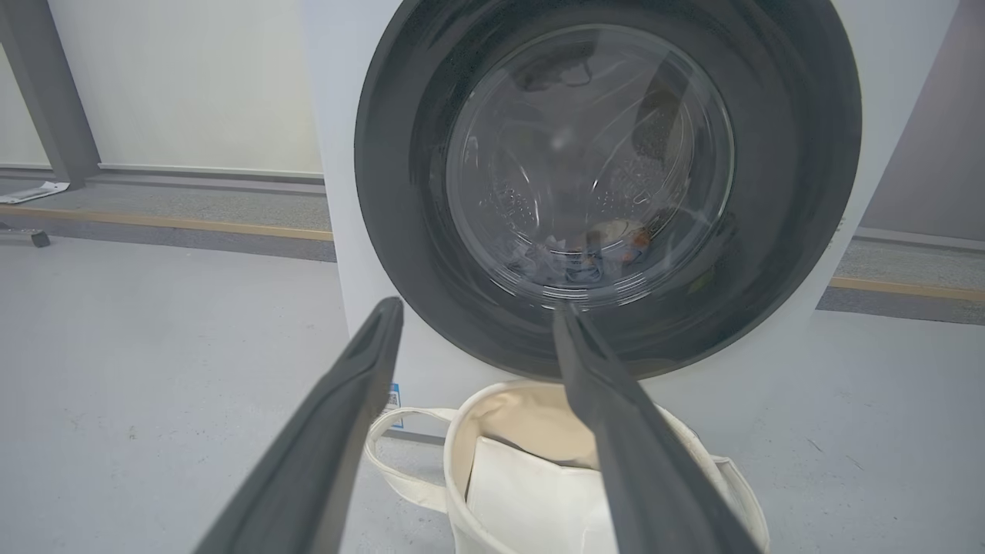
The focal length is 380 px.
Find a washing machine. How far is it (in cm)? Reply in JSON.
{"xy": [610, 156], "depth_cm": 42.6}
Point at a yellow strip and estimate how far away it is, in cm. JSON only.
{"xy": [213, 228], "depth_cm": 142.2}
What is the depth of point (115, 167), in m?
1.707
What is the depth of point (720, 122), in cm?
36.1
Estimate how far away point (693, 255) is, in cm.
43.0
